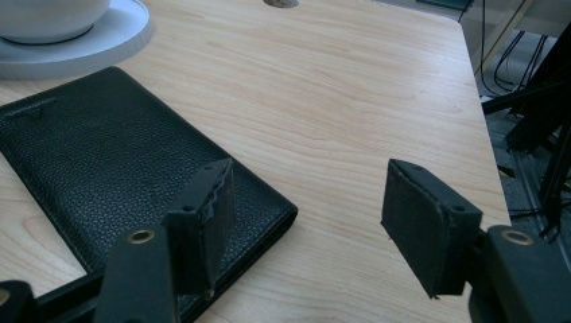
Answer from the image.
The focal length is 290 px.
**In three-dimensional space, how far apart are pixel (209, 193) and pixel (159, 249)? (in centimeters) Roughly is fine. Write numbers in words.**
Two centimetres.

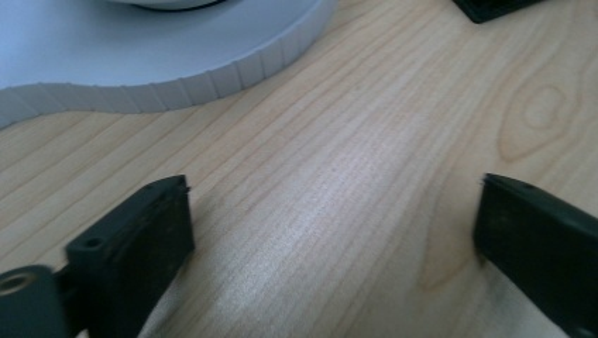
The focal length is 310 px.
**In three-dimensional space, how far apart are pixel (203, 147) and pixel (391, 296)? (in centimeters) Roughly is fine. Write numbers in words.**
Eight centimetres.

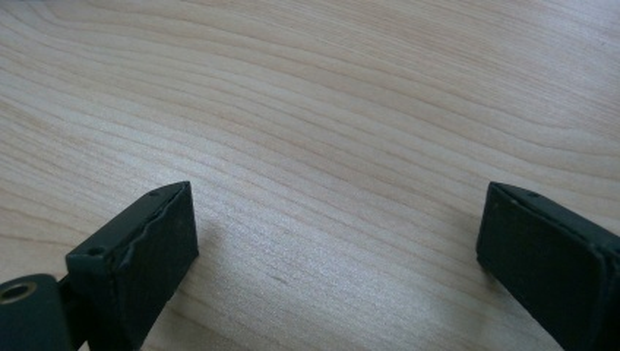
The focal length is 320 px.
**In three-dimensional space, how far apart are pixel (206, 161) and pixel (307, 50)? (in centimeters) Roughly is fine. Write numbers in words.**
Seven centimetres.

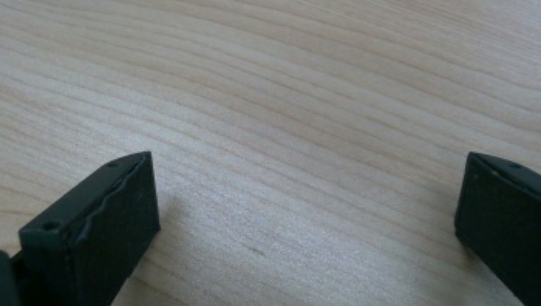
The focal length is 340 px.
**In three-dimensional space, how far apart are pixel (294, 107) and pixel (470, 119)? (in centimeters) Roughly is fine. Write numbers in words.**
Six centimetres.

